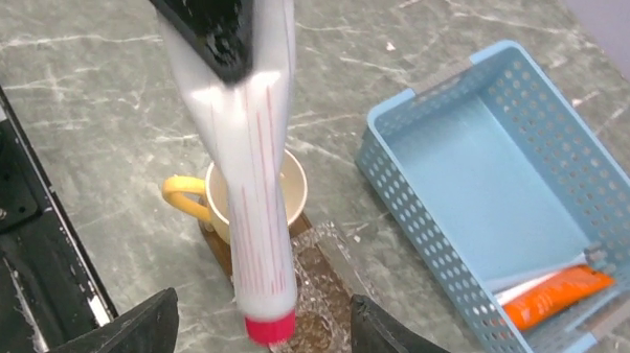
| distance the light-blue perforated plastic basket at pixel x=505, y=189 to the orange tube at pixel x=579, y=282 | 12.9 cm |
